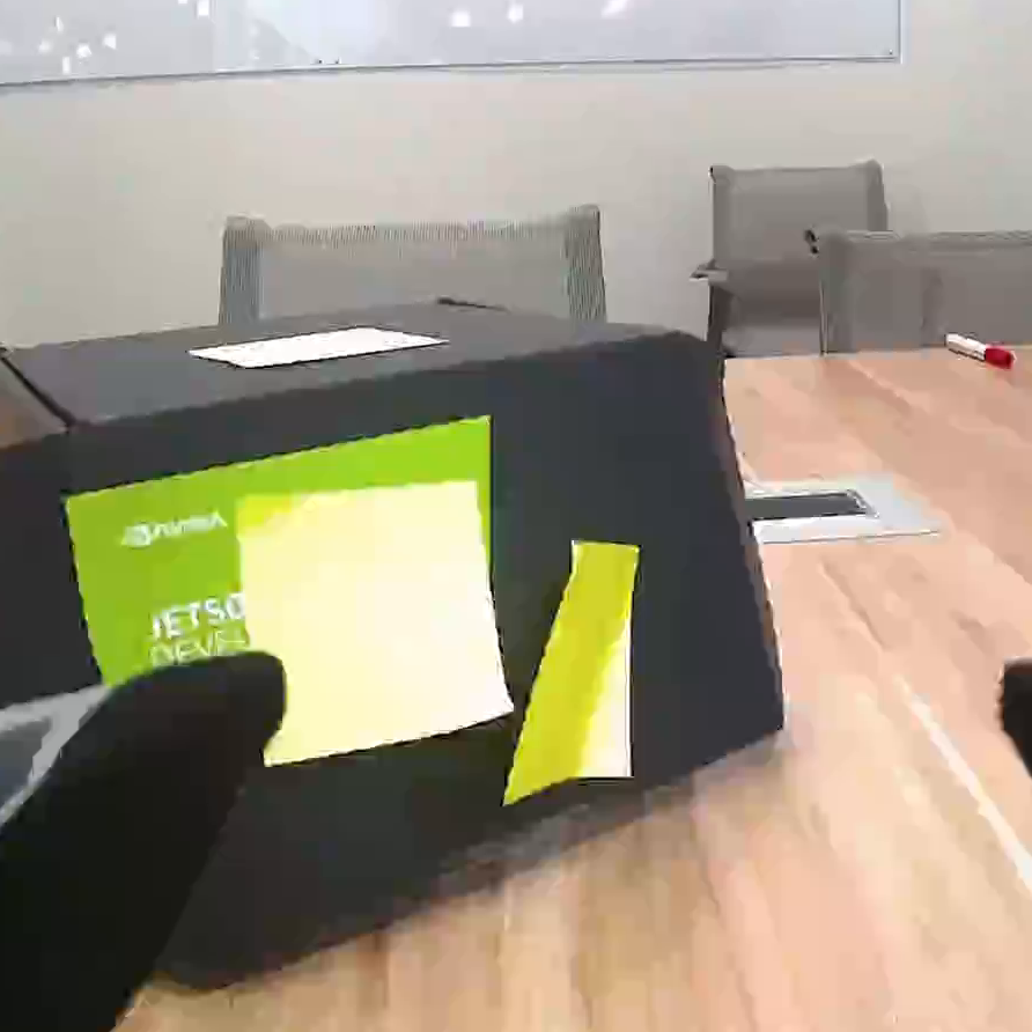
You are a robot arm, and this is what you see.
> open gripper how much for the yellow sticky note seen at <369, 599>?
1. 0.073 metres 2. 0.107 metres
1
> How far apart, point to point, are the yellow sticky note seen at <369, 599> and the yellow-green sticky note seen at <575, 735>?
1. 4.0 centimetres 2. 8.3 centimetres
2
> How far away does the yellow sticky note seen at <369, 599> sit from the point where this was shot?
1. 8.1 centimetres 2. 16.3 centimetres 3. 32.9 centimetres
3
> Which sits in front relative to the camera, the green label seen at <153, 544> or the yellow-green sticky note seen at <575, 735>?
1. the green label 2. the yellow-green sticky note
1
